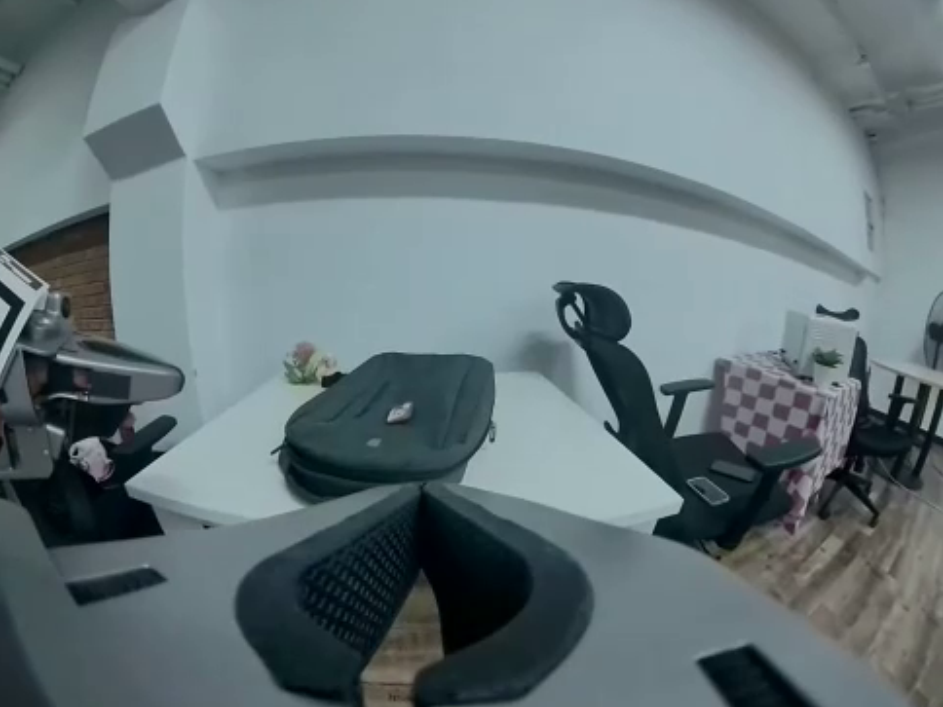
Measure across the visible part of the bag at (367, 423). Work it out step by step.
Real span ~ 31.9 cm
Edge pixels: (285, 436), (491, 406)
Span in the image = sqrt((491 - 285)**2 + (436 - 406)**2) = 208 px
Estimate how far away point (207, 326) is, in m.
0.888
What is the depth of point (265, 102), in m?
0.715
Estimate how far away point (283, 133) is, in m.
0.742
